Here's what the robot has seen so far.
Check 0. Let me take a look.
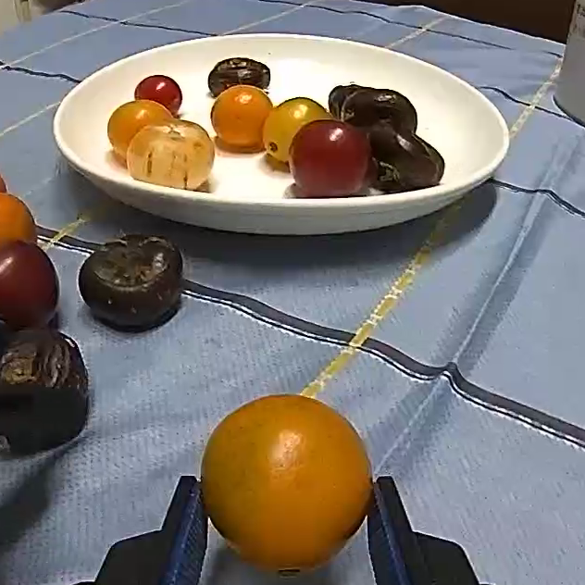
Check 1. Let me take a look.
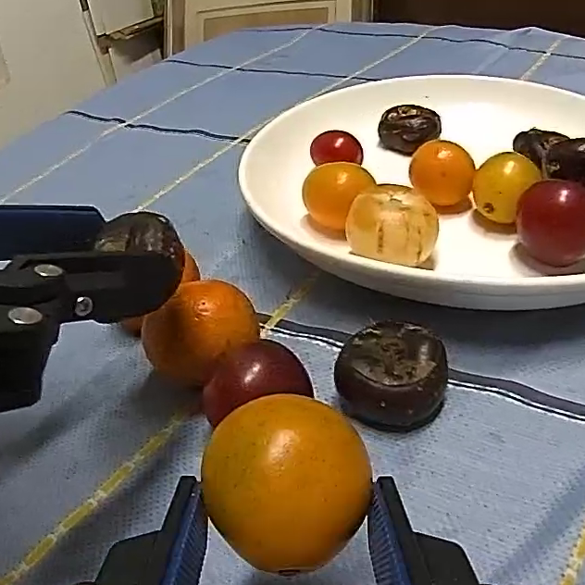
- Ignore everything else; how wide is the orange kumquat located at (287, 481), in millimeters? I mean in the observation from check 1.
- The orange kumquat located at (287, 481): about 35 millimetres.
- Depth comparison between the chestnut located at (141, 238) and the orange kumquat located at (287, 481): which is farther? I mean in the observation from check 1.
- The chestnut sits farther back.
